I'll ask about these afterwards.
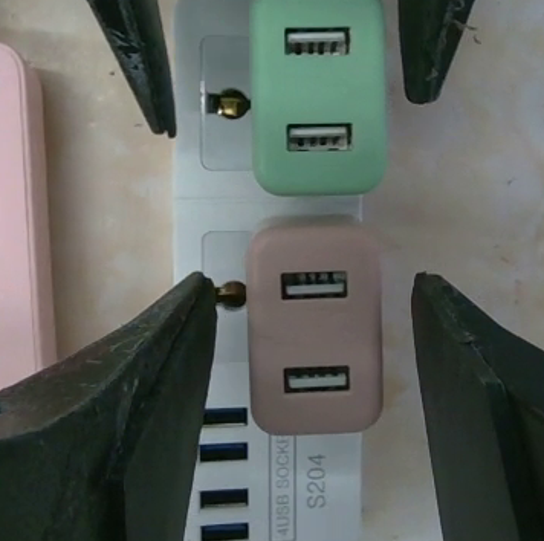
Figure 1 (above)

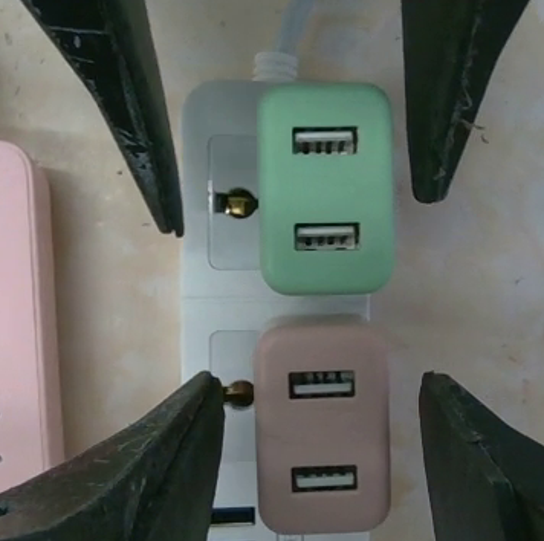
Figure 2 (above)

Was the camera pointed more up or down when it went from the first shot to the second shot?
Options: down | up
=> up
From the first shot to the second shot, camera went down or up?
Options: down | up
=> up
